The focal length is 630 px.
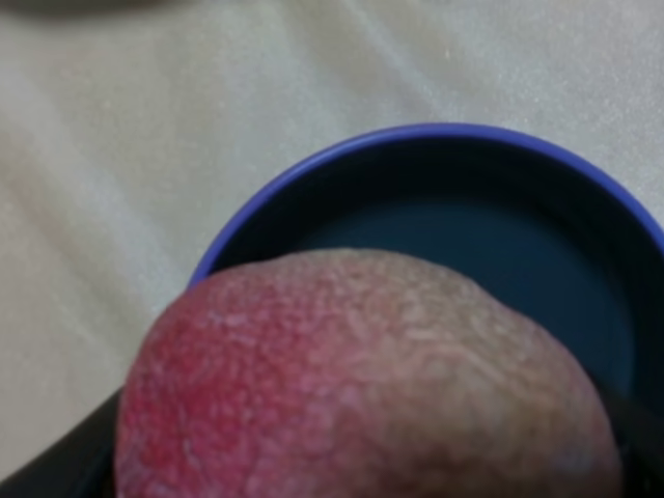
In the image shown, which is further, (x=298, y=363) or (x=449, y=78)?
(x=449, y=78)

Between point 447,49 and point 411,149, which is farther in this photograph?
point 447,49

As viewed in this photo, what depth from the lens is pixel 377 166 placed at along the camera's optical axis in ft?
0.58

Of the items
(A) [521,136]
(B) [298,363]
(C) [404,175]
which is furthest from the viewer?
(C) [404,175]

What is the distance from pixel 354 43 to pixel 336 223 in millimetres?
56

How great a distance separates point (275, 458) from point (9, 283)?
0.16m

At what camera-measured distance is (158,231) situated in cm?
20.0

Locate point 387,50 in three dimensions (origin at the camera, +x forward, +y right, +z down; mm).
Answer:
(196, 16, -61)

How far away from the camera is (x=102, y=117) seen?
0.20m

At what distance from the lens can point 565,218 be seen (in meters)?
0.19

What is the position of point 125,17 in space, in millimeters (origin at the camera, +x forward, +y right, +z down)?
(193, -63, -70)

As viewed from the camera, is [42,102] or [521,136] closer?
[521,136]

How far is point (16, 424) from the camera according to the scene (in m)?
0.20

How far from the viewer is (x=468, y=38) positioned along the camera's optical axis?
0.644 feet

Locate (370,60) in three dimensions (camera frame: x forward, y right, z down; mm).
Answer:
(196, 11, -58)

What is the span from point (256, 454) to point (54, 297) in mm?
154

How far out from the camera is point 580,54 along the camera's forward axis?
19.7cm

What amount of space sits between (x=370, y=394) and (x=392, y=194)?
126 millimetres

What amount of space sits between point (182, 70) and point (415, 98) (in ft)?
0.24

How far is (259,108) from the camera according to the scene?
0.647 ft

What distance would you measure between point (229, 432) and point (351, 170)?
0.361 ft

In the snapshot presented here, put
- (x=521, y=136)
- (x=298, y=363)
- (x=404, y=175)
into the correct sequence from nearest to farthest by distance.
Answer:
(x=298, y=363)
(x=521, y=136)
(x=404, y=175)

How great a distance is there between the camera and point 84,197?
19.9 cm
